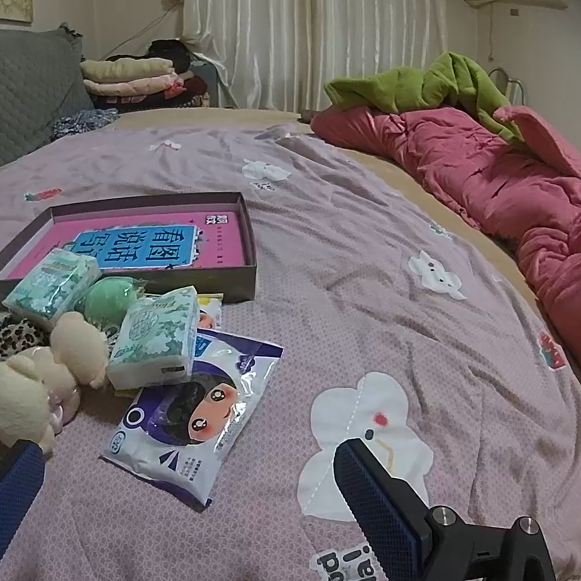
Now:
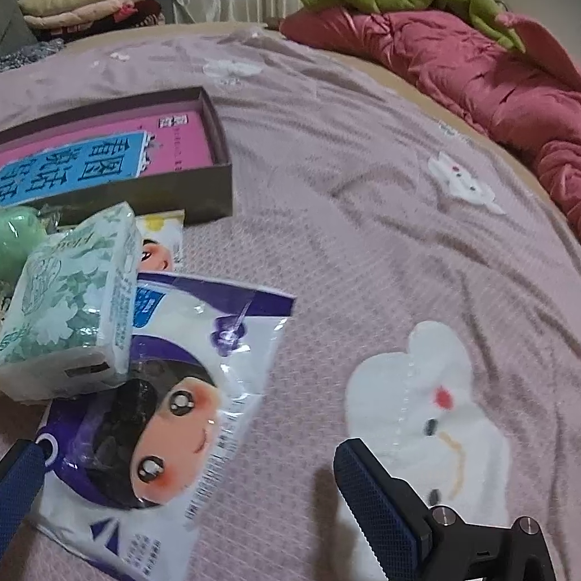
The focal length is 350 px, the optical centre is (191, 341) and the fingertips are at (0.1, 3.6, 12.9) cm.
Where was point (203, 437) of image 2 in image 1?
[229, 410]
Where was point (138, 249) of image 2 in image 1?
[198, 314]
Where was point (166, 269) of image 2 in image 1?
[212, 328]
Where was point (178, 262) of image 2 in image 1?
[218, 325]
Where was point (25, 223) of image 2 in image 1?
[129, 287]
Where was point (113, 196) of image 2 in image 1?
[179, 278]
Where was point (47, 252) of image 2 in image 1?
[146, 307]
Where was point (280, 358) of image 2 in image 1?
[274, 384]
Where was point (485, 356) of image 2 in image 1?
[419, 397]
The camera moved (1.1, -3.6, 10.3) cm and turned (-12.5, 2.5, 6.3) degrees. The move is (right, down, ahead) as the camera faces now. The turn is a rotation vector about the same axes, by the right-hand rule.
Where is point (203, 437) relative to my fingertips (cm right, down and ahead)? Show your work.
Match in image 1: (229, 410)
Lens distortion: small
With the camera's turn undone = (229, 410) rotated by (12.5, -2.5, -6.3) degrees = (216, 329)
Shift in y = 329 - 437 = -108 px
Pixels from centre = 329 - 341 = -12 px
Depth = (focal length × move down - pixels from centre × move ahead) / shift = (350 × (-3.6) - (-12) × 10.3) / (-108) = (-1260 - (-123.6)) / (-108) = -1136.4 / (-108) = 10.5 cm
Right of the camera = (x - centre x) × depth / focal length = (203 - 191) × 10.5 / 350 = 0.4 cm
Down from the camera = (y - centre y) × depth / focal length = (437 - 341) × 10.5 / 350 = 2.9 cm
From the fingertips = (right, down, depth) - fingertips = (0.4, 2.9, 10.5) - (0.1, 3.6, 12.9) = (0.3, -0.7, -2.4) cm
Between the fingers? maybe
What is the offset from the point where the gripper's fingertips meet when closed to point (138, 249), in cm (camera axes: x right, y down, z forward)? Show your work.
Match in image 1: (198, 314)
Lens distortion: small
With the camera's turn undone = (198, 314) rotated by (12.5, -2.5, -6.3) degrees = (175, 235)
Shift in x = 175 - 138 = 37 px
Pixels from centre = 175 - 191 = -16 px
Depth = (focal length × move right - pixels from centre × move ahead) / shift = (350 × 1.1 - (-16) × 10.3) / 37 = (385 - (-164.8)) / 37 = 549.8 / 37 = 14.9 cm
Right of the camera ≈ -2.3 cm
Down from the camera ≈ -4.1 cm
From the fingertips = (right, down, depth) - fingertips = (-2.3, -4.1, 14.9) - (0.1, 3.6, 12.9) = (-2.4, -7.7, 2.0) cm
Between the fingers? no
